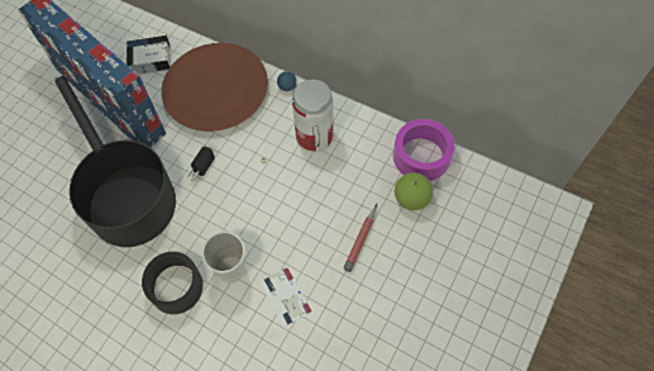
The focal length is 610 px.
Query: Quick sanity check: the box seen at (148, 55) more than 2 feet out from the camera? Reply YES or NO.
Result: YES
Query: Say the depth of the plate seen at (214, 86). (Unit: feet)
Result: 4.0 feet
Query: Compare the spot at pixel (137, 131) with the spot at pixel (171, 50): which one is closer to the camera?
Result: the spot at pixel (137, 131)
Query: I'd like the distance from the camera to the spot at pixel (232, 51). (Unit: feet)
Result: 4.1 feet
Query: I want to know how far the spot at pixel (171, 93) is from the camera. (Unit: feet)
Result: 3.9 feet
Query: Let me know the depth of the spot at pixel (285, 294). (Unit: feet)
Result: 3.4 feet
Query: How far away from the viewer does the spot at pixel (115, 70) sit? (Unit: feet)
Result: 3.3 feet
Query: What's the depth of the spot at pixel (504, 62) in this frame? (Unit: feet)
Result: 4.7 feet
